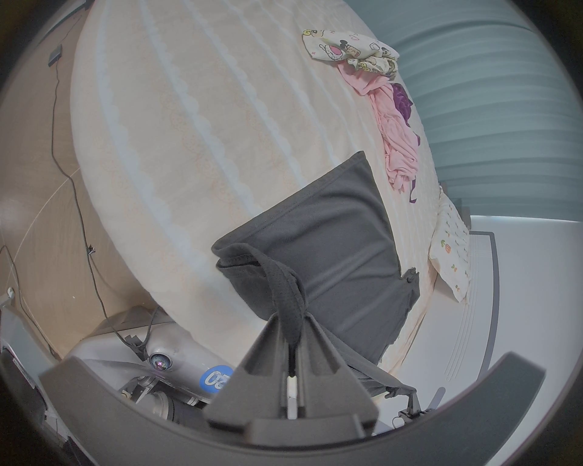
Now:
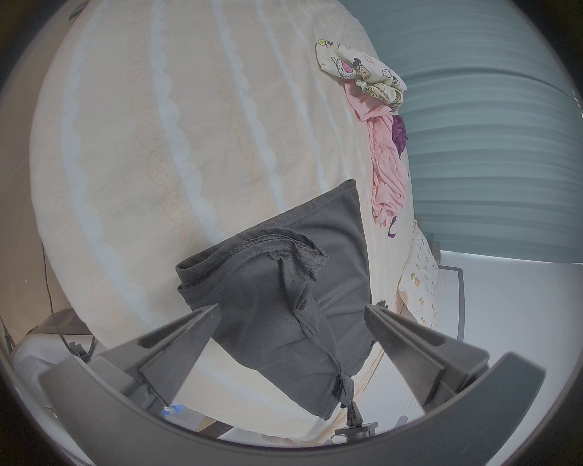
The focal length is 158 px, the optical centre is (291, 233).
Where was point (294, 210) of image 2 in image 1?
[312, 184]
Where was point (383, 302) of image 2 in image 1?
[414, 269]
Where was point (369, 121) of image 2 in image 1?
[370, 94]
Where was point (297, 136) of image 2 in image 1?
[304, 123]
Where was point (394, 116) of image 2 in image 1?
[394, 85]
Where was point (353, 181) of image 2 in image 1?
[362, 152]
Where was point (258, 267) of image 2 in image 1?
[290, 230]
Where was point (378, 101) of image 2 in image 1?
[373, 74]
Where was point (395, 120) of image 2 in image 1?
[395, 88]
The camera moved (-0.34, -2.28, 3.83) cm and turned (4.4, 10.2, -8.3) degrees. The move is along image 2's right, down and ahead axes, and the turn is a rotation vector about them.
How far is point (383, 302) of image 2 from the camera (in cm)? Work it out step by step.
Match in image 1: (414, 269)
Lens distortion: too large to triangulate
Depth ≈ 47.1 cm
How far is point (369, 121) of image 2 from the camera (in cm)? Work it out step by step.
Match in image 1: (370, 94)
Lens distortion: too large to triangulate
Depth ≈ 32.9 cm
